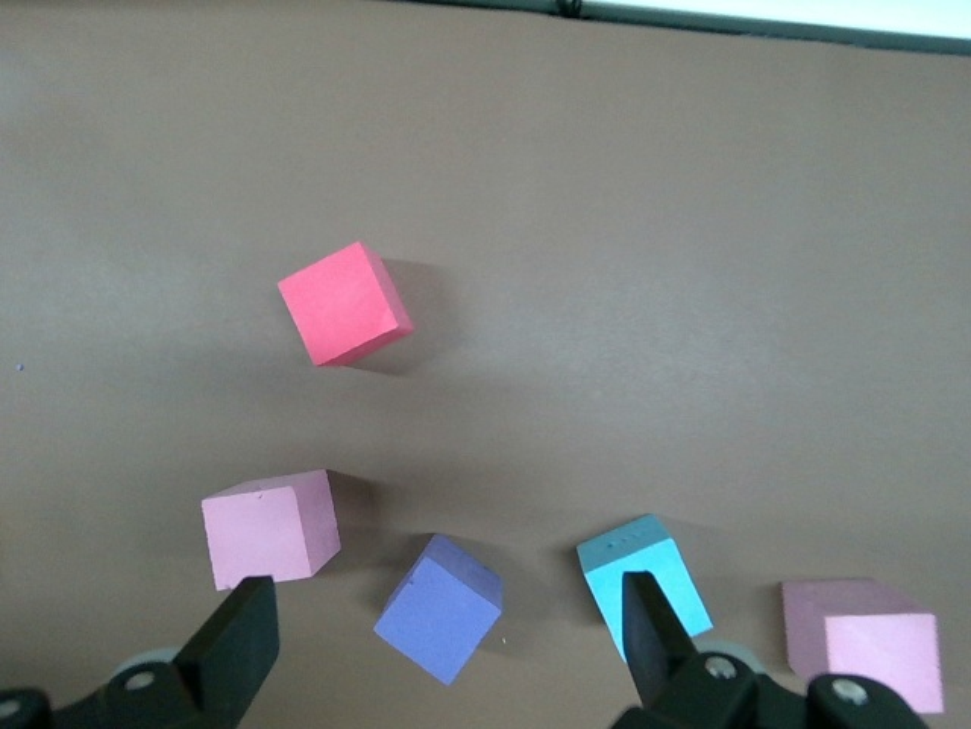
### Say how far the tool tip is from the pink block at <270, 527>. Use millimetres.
About 244 millimetres.

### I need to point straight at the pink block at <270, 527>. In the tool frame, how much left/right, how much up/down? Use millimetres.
Aligning the claw with the pink block at <270, 527> in the gripper's frame takes 124 millimetres left and 65 millimetres down.

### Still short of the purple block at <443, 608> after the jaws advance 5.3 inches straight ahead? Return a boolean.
true

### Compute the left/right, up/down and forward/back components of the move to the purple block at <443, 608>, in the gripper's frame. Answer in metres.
Go 0.015 metres left, 0.112 metres down and 0.187 metres forward.

